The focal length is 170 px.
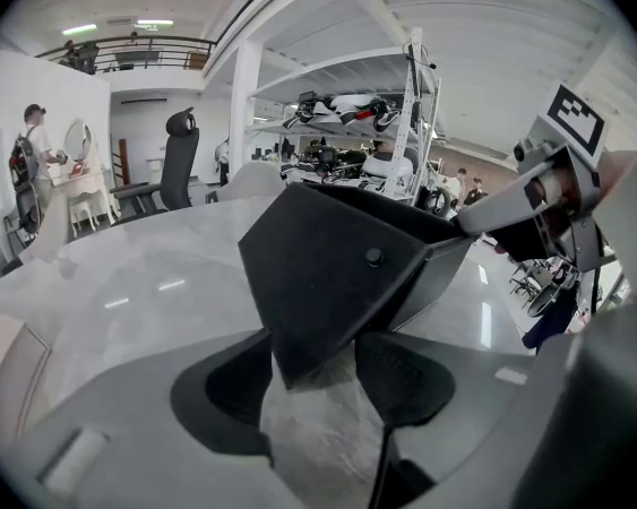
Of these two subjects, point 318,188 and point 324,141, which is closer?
point 318,188

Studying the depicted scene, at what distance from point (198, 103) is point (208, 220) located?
223.22 inches

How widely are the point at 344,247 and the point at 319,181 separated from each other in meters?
1.148

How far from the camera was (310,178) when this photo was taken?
3.964 feet

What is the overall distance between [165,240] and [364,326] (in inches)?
12.46

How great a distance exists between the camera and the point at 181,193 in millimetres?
840

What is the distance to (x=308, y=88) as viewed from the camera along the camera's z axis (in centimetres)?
128.9

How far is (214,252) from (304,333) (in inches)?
7.46

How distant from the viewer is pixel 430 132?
1001mm

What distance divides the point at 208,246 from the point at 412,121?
106.0 cm

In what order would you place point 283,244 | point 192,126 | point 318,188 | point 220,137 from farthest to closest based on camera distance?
point 220,137
point 192,126
point 318,188
point 283,244

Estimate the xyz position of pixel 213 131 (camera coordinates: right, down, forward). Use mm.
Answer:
(-3030, -3527, 3769)

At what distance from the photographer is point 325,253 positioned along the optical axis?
0.132m

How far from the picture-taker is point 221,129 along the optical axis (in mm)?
3887

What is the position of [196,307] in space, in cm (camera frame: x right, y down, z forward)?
(-11.9, 5.3, 14.3)

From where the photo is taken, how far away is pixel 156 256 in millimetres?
191

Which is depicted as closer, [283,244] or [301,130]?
[283,244]

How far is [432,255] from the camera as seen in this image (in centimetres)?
9.4

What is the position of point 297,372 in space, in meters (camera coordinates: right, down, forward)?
(-0.013, 0.075, 0.096)

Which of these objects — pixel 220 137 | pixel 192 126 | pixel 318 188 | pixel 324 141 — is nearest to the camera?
pixel 318 188

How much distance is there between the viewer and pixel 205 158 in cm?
406.4

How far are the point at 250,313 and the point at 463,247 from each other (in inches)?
8.27
